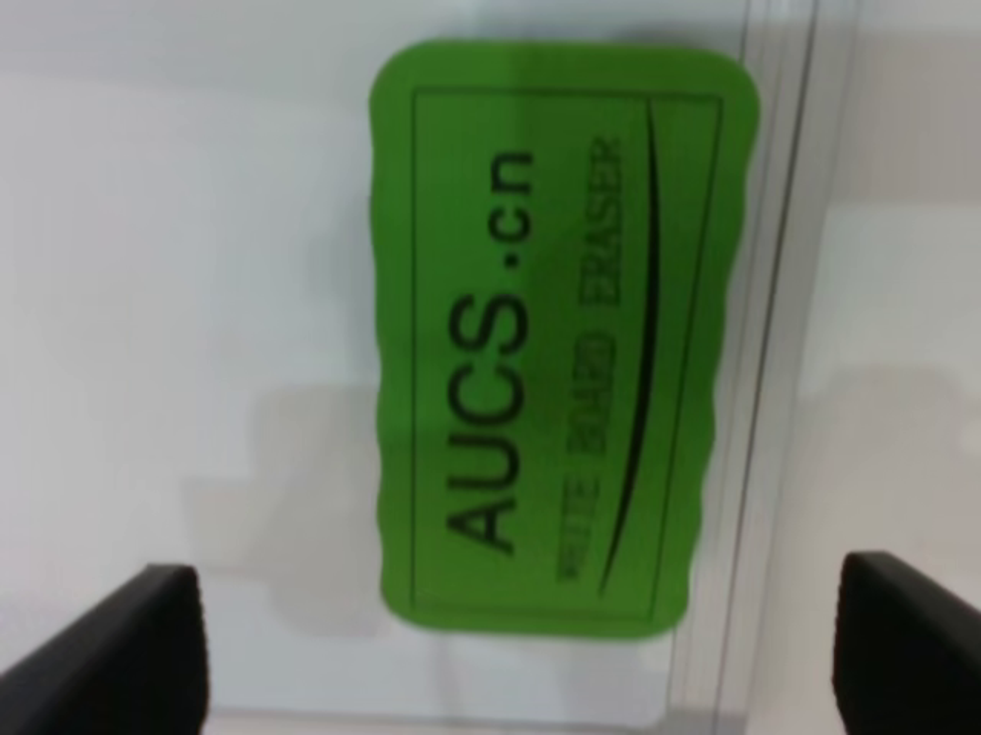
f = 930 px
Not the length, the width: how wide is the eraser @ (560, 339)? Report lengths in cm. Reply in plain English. The real-world width of the eraser @ (560, 339) is close to 6.3 cm.
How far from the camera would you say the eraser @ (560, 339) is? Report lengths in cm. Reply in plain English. The camera is separated from the eraser @ (560, 339) by 17.0 cm.
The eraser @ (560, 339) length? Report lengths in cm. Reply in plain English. Measured end to end, the eraser @ (560, 339) is approximately 11.6 cm.
